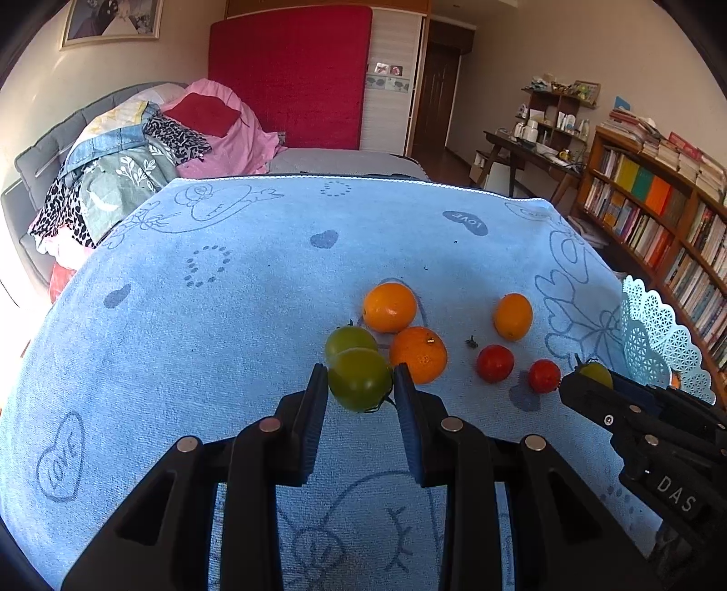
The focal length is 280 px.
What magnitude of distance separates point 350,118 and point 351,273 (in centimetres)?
287.5

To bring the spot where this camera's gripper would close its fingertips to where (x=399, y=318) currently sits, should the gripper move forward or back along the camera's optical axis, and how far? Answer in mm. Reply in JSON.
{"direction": "forward", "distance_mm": 69}

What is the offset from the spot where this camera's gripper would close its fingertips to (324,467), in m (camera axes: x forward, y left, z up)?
(0.007, 0.020, -0.060)

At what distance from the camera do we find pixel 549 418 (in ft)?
0.536

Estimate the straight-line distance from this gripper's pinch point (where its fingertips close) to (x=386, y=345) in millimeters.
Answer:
77

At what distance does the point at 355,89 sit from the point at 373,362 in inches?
119.34

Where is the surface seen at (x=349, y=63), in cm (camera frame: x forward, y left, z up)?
(205.3, 11.7, 236.4)

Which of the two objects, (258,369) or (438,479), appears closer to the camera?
(438,479)

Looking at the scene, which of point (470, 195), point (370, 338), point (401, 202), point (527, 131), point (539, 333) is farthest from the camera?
point (527, 131)

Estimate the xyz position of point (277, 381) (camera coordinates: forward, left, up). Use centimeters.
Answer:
(17.3, 5.5, -5.4)

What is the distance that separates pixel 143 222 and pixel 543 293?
0.532 metres

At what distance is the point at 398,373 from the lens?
0.373ft

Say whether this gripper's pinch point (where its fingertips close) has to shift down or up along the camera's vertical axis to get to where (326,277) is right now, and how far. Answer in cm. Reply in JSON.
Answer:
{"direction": "up", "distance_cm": 5.5}

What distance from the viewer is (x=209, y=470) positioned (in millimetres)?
63

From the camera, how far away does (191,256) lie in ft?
0.847

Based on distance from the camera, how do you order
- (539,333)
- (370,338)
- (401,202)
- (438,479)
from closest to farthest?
(438,479) → (370,338) → (539,333) → (401,202)

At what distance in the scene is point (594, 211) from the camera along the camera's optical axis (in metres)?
1.223

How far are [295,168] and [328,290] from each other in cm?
157.3

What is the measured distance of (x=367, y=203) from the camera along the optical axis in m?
0.387

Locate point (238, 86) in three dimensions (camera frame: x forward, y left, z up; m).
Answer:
(2.141, 1.313, 2.294)

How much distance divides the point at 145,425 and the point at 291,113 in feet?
10.035

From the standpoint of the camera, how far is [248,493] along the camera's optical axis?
5.1cm

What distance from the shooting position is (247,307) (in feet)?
0.707

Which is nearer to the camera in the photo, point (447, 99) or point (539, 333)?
point (539, 333)

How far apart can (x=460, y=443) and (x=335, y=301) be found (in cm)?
17.6

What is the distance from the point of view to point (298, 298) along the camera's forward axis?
0.760ft

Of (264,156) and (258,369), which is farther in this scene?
(264,156)
